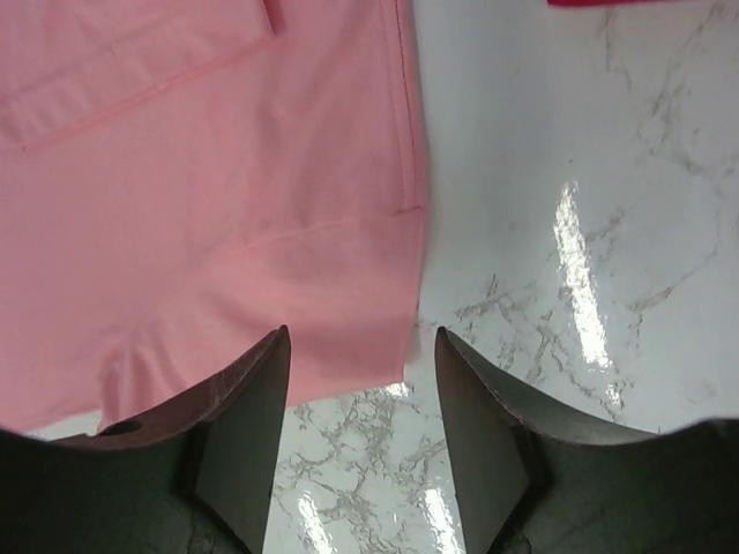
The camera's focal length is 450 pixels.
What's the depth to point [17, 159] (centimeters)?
Approximately 24.5 centimetres

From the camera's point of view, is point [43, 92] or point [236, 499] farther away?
Point [43, 92]

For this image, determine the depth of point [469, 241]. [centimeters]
Approximately 18.7 centimetres

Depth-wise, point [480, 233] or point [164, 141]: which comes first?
Point [480, 233]

